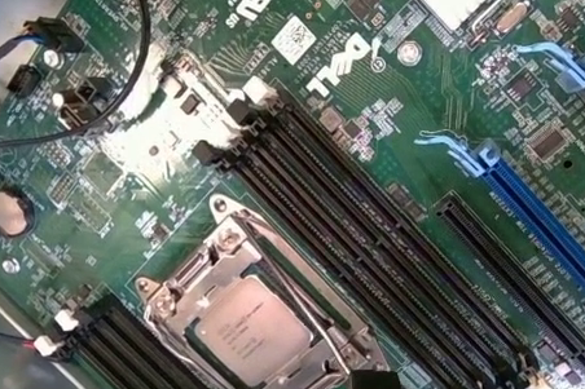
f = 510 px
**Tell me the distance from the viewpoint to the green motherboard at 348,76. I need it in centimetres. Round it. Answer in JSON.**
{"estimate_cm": 18}

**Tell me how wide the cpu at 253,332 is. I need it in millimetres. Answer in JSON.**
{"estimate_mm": 40}

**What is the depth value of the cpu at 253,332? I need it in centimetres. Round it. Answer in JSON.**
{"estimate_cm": 22}

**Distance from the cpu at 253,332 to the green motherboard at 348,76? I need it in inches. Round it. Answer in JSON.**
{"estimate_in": 4}

